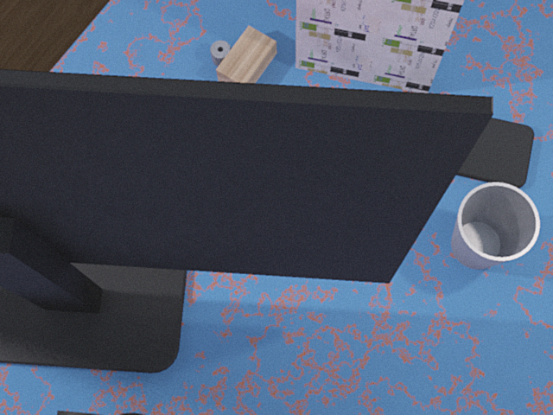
(1) Camera-to-point at (x=276, y=310) range?
Solution: 81.9 cm.
(2) How far back from the lens is the block at (x=247, y=58)?
Solution: 86.7 cm.
(3) What depth would a depth sensor at the camera report for the cup at (x=494, y=226)?
Solution: 82.8 cm.
(4) Is the gear at (x=219, y=51) nearer the camera than the point at (x=104, y=115), or is it the reverse?
Solution: The point at (x=104, y=115).
(5) Estimate the distance between the camera and the point at (x=441, y=179).
Solution: 42.0 cm.
(6) Compute the depth of the point at (x=171, y=117) in camera coordinates.
Solution: 36.4 cm.
(7) Tell me which of the point at (x=252, y=252) and the point at (x=524, y=152) is more distant from the lens.
Solution: The point at (x=524, y=152).
